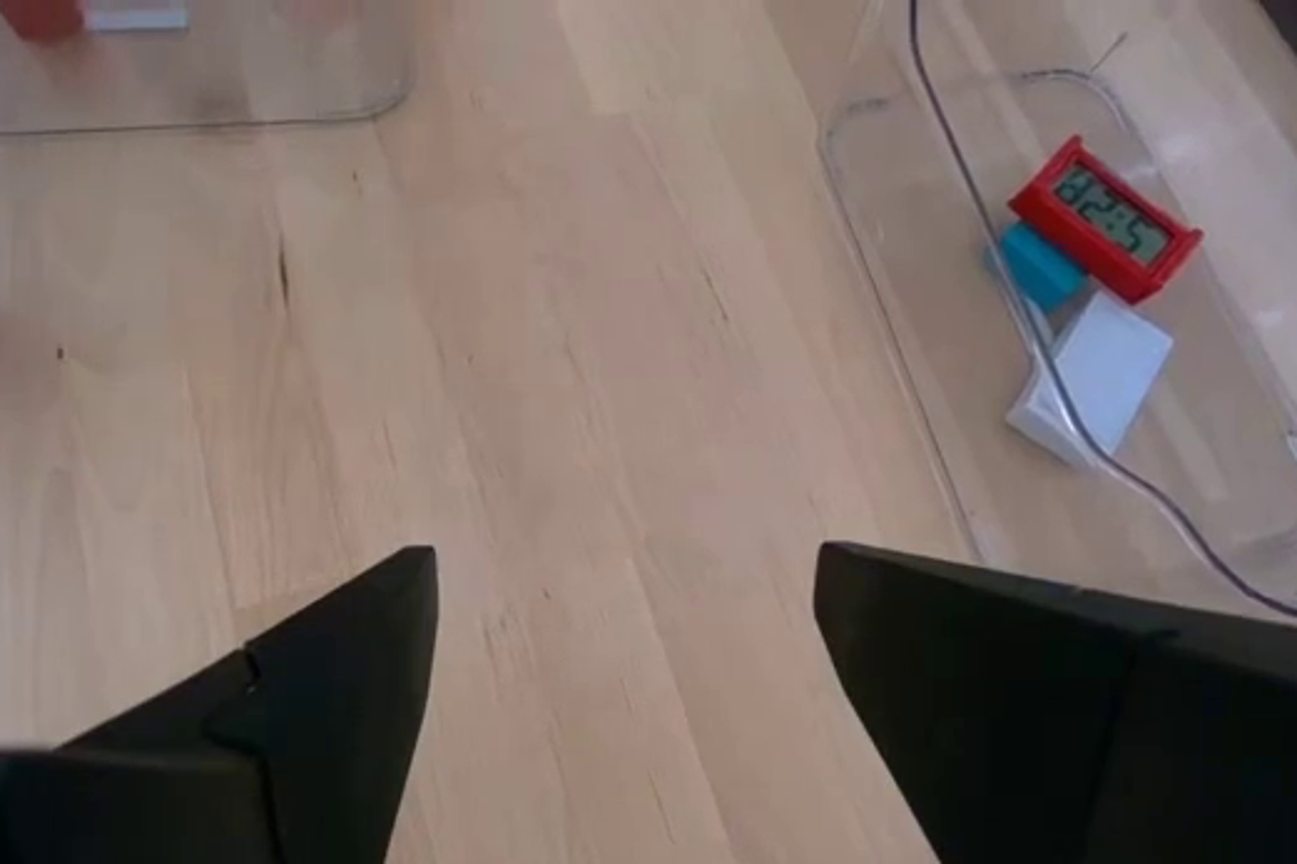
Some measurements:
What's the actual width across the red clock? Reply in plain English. I'd say 3.5cm.
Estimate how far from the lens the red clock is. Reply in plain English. Somewhere near 31.3cm.
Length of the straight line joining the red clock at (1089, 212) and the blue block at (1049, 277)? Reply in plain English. approx 2.7cm
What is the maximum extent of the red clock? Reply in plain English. 6.2cm, roughly.
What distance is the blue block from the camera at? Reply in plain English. The camera is 32.3cm from the blue block.
